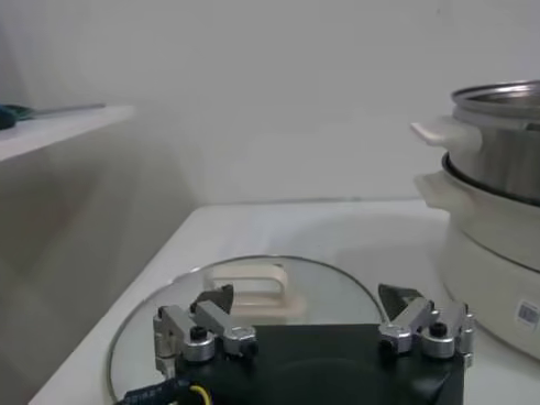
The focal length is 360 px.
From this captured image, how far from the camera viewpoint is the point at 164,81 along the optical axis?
66.0 cm

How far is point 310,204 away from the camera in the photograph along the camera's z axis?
0.694m

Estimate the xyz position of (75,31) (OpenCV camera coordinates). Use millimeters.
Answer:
(-341, -300, 649)

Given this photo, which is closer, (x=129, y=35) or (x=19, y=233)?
(x=129, y=35)

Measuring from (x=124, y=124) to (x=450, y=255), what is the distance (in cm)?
60.1

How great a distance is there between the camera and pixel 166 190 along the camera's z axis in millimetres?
734

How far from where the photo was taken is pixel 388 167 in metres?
0.664

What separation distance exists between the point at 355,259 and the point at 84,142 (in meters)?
0.563

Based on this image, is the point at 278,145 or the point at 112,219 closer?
the point at 278,145

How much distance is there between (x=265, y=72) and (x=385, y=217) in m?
0.327

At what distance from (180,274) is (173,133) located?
0.303m

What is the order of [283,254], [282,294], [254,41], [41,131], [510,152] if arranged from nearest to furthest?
[510,152] < [282,294] < [41,131] < [283,254] < [254,41]

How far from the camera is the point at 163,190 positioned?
735 mm

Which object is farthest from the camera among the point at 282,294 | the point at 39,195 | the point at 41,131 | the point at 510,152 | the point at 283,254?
the point at 39,195

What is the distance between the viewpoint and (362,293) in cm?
41.4

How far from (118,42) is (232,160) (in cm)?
28.4

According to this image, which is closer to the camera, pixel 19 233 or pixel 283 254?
pixel 283 254

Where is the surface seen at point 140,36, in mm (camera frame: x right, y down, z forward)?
(-225, -287, 638)

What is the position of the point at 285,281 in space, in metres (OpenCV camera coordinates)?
(0.015, 0.077, 0.356)

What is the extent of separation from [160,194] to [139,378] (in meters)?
0.450

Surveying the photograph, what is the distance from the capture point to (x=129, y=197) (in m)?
0.748

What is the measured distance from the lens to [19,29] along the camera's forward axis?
0.659 metres

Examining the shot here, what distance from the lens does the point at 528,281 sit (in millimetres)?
283
